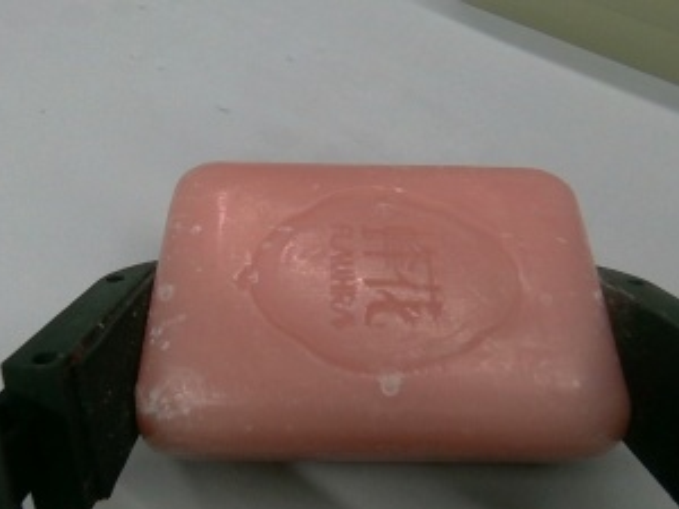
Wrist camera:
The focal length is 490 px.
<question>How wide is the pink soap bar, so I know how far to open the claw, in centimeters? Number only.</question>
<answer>4.8</answer>
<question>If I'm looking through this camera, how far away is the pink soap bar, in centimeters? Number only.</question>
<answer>7.3</answer>
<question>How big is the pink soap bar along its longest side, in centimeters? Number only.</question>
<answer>7.2</answer>
